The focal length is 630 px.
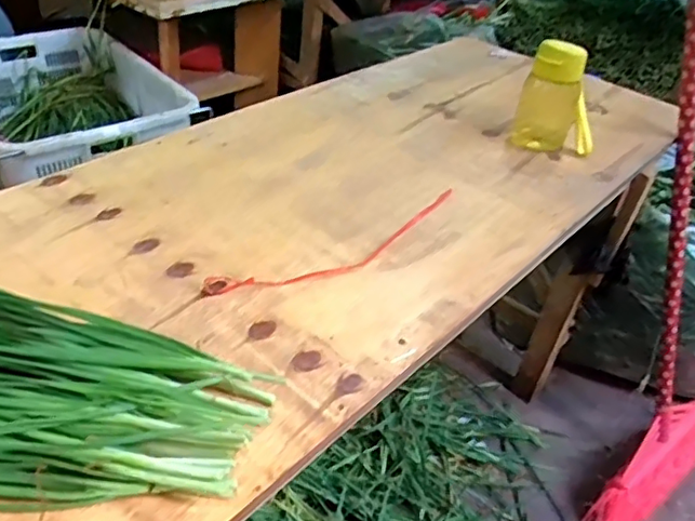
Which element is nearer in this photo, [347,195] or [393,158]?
[347,195]

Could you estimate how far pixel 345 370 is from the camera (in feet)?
1.666

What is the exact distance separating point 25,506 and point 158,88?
57.06 inches

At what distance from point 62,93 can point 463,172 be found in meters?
1.548

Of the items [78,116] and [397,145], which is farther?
[78,116]

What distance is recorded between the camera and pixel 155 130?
145.0 cm

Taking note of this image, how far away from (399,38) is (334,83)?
948 mm

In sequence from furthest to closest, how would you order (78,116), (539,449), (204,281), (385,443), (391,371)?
(78,116)
(539,449)
(385,443)
(204,281)
(391,371)

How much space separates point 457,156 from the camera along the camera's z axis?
83.3 centimetres

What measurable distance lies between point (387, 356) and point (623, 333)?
0.959 m

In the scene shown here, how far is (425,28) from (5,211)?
1427mm

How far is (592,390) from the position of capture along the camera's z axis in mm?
1439

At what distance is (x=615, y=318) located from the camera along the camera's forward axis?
4.253ft

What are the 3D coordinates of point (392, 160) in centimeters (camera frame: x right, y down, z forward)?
(6.0, -13.2, 83.2)

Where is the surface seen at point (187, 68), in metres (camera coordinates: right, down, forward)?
(-0.551, -0.661, 2.148)

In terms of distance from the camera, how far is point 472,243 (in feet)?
2.190

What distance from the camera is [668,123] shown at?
0.957 metres

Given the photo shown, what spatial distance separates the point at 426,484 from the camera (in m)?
1.115

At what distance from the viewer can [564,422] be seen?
1.353 m

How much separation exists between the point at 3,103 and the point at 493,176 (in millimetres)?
1706

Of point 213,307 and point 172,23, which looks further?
point 172,23

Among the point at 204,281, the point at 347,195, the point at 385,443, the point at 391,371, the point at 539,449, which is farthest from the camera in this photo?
the point at 539,449

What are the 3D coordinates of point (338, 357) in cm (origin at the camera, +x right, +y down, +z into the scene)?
(-0.7, 8.0, 51.8)
